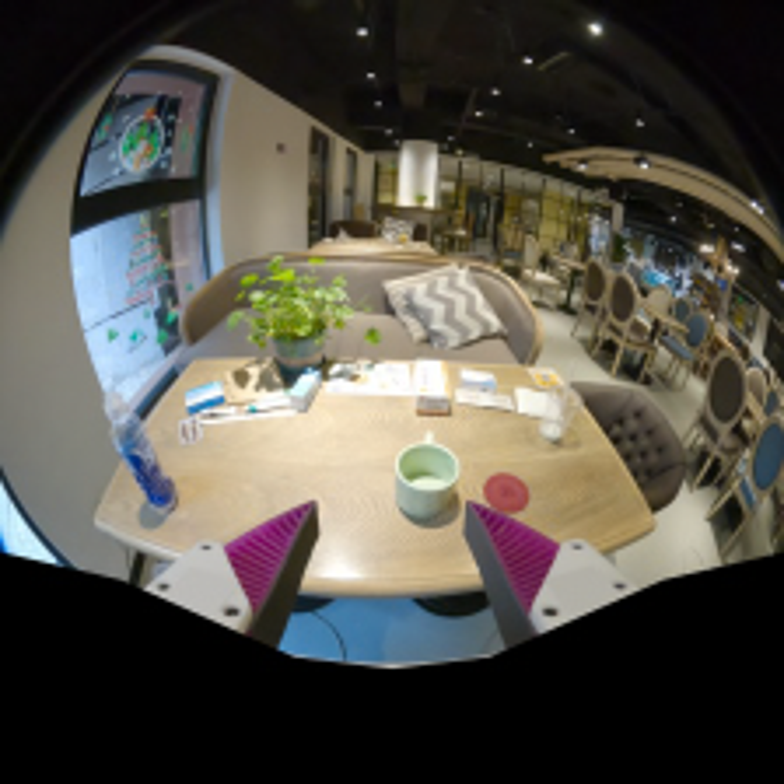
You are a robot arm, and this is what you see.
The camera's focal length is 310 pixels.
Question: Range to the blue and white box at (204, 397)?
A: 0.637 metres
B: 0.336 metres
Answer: A

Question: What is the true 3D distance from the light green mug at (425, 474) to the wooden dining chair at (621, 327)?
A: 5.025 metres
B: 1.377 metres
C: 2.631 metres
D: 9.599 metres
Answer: C

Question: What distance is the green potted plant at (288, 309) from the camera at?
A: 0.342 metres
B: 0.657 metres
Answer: B

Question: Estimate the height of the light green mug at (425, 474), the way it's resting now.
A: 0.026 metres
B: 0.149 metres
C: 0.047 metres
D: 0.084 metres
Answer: D

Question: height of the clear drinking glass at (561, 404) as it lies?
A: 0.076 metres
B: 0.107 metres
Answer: B

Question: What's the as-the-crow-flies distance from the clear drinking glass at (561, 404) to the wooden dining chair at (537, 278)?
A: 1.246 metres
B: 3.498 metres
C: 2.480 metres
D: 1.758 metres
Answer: B

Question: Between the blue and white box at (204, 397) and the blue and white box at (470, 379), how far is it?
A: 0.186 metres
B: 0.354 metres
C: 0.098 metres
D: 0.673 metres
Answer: D

